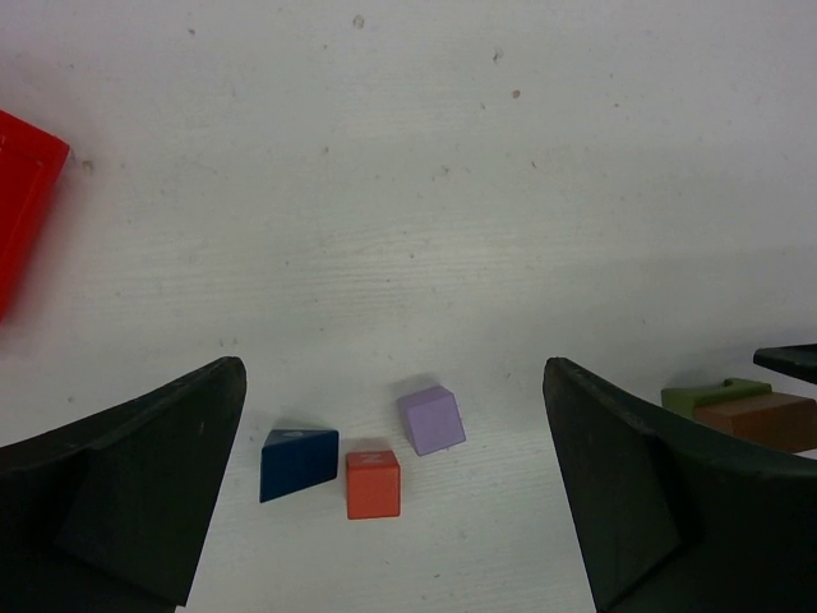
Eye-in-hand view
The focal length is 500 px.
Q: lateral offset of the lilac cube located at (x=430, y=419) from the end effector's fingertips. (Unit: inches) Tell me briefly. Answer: Just about 0.7 inches right.
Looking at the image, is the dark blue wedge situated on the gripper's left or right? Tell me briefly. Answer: Should be left.
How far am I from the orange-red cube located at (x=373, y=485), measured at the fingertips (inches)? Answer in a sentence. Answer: The orange-red cube located at (x=373, y=485) is 5.8 inches away.
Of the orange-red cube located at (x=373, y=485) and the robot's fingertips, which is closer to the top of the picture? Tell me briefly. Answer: The robot's fingertips are nearer the top of the picture than the orange-red cube located at (x=373, y=485).
